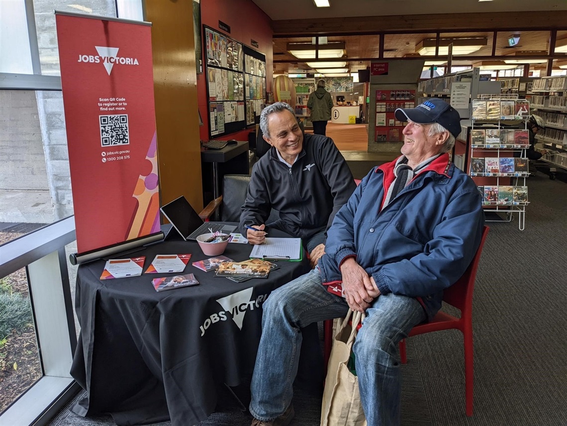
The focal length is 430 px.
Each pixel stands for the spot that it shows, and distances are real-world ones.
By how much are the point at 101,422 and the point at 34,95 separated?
1.52 meters

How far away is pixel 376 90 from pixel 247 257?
9.51 meters

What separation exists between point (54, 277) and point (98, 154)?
0.65 metres

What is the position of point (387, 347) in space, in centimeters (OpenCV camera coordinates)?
(37, 47, 152)

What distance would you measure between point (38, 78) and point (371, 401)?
187cm

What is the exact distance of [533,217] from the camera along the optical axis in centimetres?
506

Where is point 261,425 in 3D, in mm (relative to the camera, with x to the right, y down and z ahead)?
(-90, 861, 1748)

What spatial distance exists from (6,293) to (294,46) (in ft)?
34.3

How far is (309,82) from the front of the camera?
2139 cm

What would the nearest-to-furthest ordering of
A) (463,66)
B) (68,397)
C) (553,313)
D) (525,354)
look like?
(68,397) → (525,354) → (553,313) → (463,66)

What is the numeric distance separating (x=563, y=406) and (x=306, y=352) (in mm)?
1218

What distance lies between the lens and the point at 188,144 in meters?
3.17

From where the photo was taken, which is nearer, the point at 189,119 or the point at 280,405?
the point at 280,405

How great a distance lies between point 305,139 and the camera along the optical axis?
7.88ft

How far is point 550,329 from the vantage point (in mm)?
2650

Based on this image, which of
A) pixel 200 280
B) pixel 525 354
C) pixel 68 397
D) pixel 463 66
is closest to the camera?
pixel 200 280

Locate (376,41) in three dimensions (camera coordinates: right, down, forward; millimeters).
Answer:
(2497, -4582, 11547)

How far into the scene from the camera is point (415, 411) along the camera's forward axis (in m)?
1.97

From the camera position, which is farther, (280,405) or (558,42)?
(558,42)

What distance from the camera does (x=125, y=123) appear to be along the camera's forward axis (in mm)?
1976

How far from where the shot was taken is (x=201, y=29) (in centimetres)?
495

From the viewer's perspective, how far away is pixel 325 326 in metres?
2.03

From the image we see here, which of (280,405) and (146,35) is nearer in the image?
(280,405)
